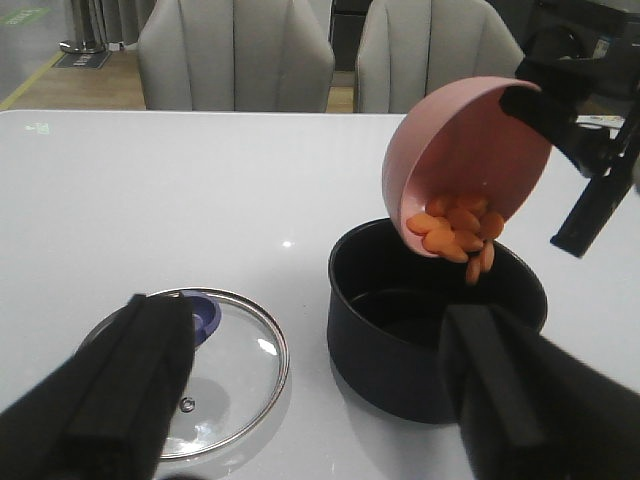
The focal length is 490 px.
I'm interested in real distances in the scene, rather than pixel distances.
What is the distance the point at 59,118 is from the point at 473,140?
69.4 centimetres

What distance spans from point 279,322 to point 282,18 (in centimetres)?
100.5

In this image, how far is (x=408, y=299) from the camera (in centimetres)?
49.1

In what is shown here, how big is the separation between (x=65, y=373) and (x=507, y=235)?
59.7 centimetres

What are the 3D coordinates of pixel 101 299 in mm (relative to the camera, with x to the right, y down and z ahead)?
(-207, 77, 465)

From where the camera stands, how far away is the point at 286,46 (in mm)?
1266

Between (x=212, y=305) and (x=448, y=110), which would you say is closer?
(x=448, y=110)

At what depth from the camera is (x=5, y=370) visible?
391 mm

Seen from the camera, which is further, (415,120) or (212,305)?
(212,305)

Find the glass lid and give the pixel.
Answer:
(214,370)

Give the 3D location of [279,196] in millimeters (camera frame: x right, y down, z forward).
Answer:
(-55, -28, 650)

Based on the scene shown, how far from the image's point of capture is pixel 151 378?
0.08 m

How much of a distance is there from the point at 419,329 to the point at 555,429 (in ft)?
1.29

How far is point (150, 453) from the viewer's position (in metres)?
0.08

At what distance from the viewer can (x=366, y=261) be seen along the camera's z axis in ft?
1.54

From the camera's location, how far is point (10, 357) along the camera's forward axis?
1.317 ft

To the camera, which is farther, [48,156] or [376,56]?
[376,56]

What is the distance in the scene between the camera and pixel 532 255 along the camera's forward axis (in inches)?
22.67
